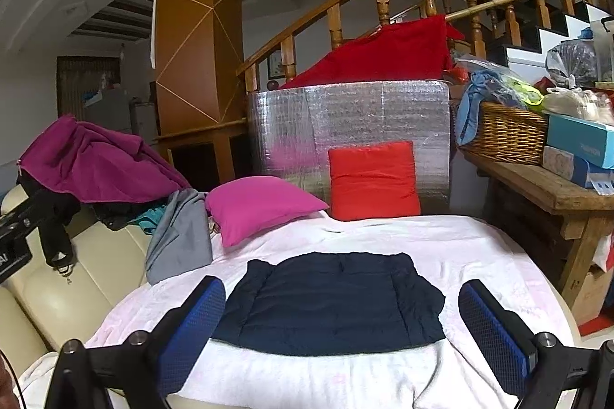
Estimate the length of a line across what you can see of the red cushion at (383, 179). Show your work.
Physical span ≈ 38.5 cm
Endpoints: (331, 185), (414, 177)
Apparent span = √((414 - 331)² + (185 - 177)²) = 83 px
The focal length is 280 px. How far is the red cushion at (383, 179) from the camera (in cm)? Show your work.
Distance = focal length × physical span / apparent span = 280 × 38.5 / 83 = 129.9 cm
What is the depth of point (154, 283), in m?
0.759
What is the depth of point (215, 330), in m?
0.503
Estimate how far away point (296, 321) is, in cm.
53.4
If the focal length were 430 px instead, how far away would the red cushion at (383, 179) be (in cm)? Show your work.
Distance = focal length × physical span / apparent span = 430 × 38.5 / 83 = 199.5 cm
